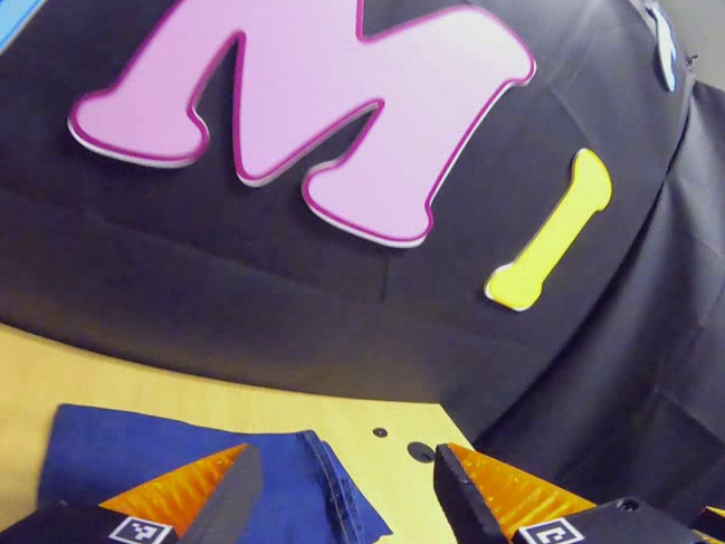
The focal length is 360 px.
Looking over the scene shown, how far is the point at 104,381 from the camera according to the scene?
0.398 metres

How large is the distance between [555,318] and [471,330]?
17.5 cm

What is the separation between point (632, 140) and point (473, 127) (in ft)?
1.054

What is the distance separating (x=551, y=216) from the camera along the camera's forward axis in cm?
40.9

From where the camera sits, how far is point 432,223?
1.209 ft

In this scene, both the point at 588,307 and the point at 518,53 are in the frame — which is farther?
the point at 588,307

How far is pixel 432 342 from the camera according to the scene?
1.656 feet

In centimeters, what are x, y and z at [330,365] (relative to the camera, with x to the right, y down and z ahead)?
(-4.7, 15.6, 50.6)

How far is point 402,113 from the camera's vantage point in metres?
0.285

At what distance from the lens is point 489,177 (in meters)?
0.352

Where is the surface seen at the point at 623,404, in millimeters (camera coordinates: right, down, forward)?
(484, 265, 482)

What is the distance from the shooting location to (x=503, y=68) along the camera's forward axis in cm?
28.2

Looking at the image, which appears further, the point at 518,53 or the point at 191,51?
the point at 518,53

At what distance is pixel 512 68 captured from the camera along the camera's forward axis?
0.285 meters

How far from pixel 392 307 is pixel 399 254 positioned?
92 mm

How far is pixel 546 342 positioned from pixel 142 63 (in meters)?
0.717

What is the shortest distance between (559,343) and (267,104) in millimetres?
645

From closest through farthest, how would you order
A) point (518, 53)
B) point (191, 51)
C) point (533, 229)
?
point (191, 51)
point (518, 53)
point (533, 229)

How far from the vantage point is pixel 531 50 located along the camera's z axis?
0.913 feet

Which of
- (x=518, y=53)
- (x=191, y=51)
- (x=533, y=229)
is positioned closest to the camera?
(x=191, y=51)

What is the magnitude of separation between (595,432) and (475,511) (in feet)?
2.115

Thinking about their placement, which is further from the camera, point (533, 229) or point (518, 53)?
point (533, 229)

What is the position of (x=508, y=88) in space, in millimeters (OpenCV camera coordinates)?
(150, -214, 299)
